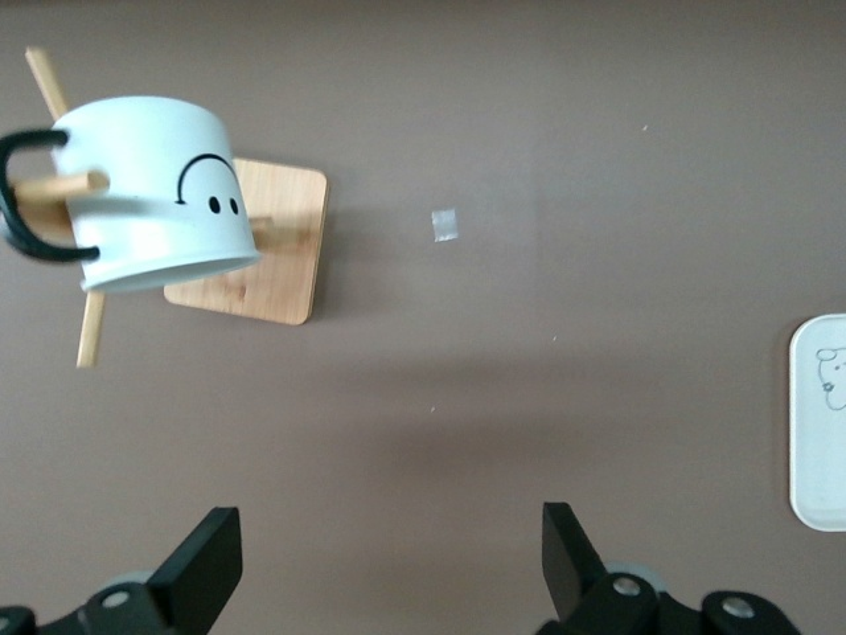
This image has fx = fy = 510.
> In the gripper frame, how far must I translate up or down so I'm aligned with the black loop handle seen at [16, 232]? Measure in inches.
up: 3.8
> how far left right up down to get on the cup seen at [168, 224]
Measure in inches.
left: 4.5; up: 4.0
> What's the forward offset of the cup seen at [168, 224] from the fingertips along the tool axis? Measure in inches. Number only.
3.5
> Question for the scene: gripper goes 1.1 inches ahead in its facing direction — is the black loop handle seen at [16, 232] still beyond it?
Yes.
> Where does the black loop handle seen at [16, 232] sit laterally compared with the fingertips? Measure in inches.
left: 6.7
